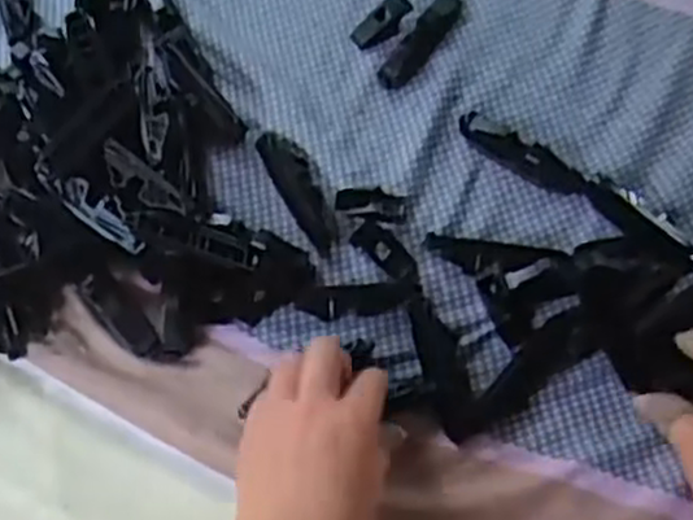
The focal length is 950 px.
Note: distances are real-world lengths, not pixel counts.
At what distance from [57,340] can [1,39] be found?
21.6 centimetres

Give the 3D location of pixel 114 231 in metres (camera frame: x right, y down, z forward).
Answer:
(-0.132, -0.016, 0.532)

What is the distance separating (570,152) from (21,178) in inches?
12.96

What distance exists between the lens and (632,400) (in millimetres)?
528

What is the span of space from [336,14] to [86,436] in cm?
31.1

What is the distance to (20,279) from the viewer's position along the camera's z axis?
520 mm

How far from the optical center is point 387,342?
0.540 meters

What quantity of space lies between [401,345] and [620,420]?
0.409 ft

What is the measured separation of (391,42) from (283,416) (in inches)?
10.76

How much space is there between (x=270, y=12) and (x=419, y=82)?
0.110 m

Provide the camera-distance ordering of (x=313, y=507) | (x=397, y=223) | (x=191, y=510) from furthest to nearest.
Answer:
(x=397, y=223) > (x=191, y=510) > (x=313, y=507)

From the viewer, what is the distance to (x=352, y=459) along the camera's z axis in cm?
43.6

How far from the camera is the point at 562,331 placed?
0.539 metres

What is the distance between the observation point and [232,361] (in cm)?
53.2

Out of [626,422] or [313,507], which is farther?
[626,422]

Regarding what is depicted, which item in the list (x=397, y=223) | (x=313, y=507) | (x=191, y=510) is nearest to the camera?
(x=313, y=507)

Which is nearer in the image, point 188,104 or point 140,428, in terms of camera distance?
point 140,428

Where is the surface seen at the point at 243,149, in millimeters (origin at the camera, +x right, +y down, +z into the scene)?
(-63, -68, 580)

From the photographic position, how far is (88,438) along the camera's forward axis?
1.680ft

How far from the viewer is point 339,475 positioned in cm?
43.1

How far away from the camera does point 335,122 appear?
59.2 cm

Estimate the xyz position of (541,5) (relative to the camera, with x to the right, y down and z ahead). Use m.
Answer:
(0.125, -0.164, 0.628)

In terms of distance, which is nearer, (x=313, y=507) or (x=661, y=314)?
(x=313, y=507)
